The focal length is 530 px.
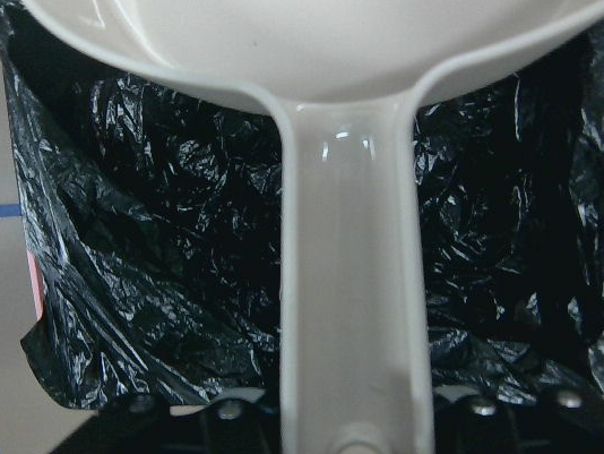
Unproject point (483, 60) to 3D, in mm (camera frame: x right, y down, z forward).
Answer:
(43, -39, 125)

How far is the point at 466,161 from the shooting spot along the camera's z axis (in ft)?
1.168

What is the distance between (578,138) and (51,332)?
0.305m

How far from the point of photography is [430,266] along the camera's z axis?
35.5cm

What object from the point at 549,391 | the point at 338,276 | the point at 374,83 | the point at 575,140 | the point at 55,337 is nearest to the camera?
the point at 549,391

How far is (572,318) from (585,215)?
0.185 feet

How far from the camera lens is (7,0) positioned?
280 millimetres

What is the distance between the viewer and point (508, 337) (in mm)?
303

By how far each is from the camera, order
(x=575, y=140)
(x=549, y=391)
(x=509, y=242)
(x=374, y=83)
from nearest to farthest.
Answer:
1. (x=549, y=391)
2. (x=374, y=83)
3. (x=575, y=140)
4. (x=509, y=242)

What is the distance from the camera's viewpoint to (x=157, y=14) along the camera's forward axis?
187 mm

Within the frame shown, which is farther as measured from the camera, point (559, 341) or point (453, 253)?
point (453, 253)

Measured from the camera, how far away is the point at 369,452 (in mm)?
125

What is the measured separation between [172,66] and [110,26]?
0.023m

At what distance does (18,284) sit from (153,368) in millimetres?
185

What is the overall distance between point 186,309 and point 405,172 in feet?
0.643

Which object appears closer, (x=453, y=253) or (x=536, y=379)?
(x=536, y=379)

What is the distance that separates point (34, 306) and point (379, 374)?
369 millimetres

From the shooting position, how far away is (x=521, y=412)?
10.8 centimetres

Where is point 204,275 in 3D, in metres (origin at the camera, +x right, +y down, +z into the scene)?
(-0.067, 0.033, 0.363)

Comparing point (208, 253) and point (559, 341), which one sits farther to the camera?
point (208, 253)

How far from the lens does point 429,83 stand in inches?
5.00

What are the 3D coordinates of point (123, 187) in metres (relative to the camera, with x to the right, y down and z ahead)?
(-0.101, -0.022, 0.302)

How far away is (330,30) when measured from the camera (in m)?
0.183
